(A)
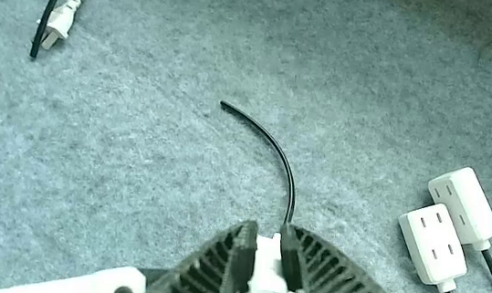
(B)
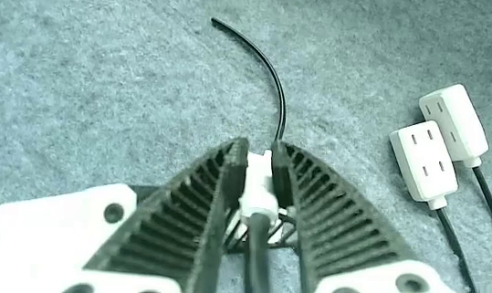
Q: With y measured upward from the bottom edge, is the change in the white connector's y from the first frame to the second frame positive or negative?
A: positive
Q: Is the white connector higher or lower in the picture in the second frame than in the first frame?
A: higher
